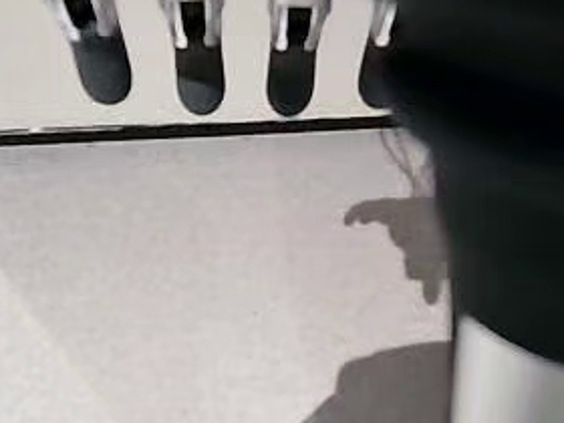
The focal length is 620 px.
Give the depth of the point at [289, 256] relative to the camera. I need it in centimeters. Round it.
It's about 66 centimeters away.
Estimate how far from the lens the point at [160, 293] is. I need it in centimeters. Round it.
About 61 centimeters from the camera.
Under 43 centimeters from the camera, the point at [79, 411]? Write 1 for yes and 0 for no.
0
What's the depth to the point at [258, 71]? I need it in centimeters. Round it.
It's 61 centimeters away.
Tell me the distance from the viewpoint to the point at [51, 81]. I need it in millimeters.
I'd say 570 millimeters.
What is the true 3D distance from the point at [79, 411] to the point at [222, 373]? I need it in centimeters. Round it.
~14 centimeters
